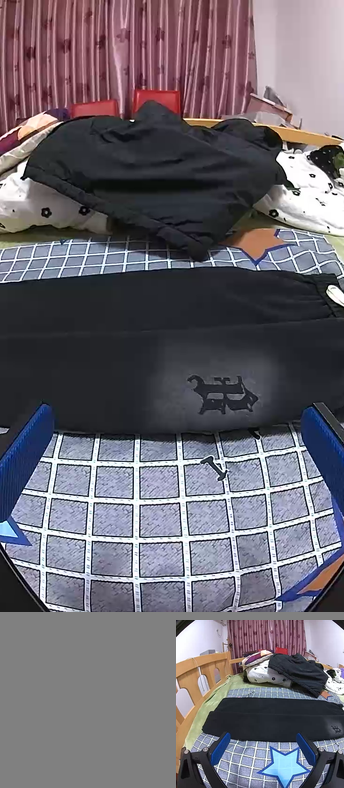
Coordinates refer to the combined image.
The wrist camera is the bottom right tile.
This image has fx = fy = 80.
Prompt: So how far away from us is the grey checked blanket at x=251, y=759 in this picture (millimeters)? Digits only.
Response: 219

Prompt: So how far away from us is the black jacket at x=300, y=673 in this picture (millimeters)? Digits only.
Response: 513

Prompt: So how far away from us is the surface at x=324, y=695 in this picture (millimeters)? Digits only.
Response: 522

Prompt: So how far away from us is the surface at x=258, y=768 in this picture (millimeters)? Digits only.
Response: 191

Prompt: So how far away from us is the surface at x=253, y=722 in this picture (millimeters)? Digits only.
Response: 337

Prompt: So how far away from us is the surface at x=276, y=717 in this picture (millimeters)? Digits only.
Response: 348

